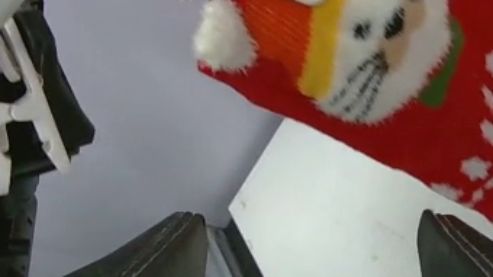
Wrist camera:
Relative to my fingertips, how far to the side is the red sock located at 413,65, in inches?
right: 1.3
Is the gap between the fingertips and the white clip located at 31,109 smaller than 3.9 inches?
no
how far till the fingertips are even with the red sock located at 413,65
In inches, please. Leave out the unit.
2.0
